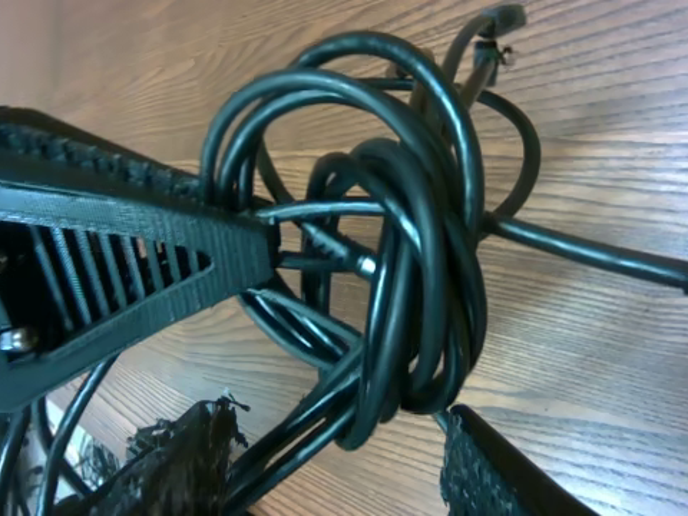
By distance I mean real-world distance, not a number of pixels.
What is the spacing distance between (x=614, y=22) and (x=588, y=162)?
8.3cm

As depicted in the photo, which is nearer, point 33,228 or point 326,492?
point 33,228

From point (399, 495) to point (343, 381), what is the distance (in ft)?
1.01

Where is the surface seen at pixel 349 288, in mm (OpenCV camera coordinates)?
(4, 26, 398)

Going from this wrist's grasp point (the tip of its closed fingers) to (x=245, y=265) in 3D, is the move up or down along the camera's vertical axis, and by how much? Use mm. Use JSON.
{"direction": "up", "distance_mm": 32}

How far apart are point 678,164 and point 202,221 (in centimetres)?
26.3

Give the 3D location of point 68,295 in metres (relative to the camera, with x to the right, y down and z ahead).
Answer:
(-0.068, 0.009, 0.114)

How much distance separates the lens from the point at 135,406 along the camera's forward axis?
25.13 inches

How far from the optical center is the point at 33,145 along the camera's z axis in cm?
11.3

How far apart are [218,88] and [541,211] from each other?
38.9 centimetres

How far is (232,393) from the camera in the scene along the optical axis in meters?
0.50

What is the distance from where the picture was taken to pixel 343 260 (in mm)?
117

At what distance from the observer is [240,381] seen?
1.608 feet

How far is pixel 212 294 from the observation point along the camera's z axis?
11.9 cm

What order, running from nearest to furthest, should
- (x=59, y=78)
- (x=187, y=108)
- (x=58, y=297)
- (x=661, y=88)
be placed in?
(x=58, y=297) → (x=661, y=88) → (x=187, y=108) → (x=59, y=78)

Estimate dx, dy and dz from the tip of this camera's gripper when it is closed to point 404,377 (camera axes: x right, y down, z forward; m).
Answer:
(0.014, -0.009, 0.005)

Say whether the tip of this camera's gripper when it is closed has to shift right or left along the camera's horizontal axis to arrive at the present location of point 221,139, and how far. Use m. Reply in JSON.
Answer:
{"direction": "left", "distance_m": 0.029}

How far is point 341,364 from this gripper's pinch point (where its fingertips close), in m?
0.01

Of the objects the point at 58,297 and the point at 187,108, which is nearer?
the point at 58,297

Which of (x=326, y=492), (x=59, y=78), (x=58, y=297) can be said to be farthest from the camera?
(x=59, y=78)

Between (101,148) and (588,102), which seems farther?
(588,102)

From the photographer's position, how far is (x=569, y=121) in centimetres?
28.8

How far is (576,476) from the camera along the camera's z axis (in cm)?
28.4

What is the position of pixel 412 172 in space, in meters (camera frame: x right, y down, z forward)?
(0.014, -0.017, 0.092)

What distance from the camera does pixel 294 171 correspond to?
1.456ft

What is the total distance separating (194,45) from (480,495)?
60.3 cm

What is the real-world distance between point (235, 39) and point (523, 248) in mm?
388
